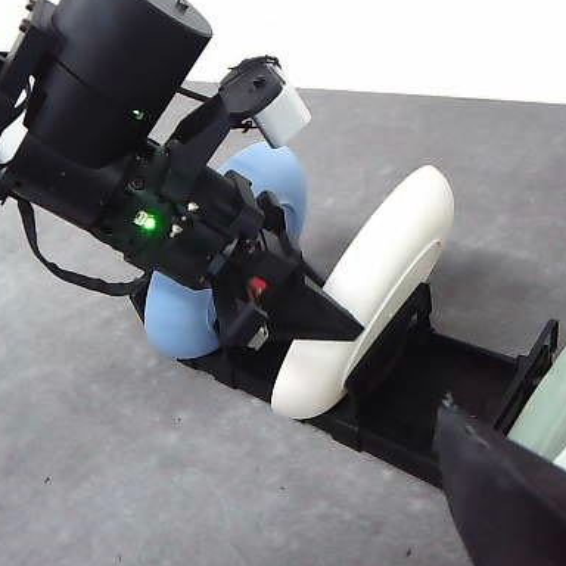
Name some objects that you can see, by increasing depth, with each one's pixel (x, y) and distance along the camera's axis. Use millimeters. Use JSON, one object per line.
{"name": "white plate", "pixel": [400, 245], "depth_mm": 377}
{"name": "blue plate", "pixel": [179, 320], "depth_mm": 497}

